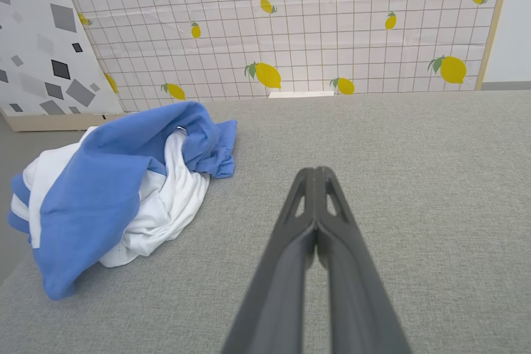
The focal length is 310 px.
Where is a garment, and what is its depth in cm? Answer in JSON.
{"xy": [88, 189], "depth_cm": 23.4}
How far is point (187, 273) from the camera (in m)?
0.257
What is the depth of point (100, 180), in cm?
23.9
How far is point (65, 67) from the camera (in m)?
1.041
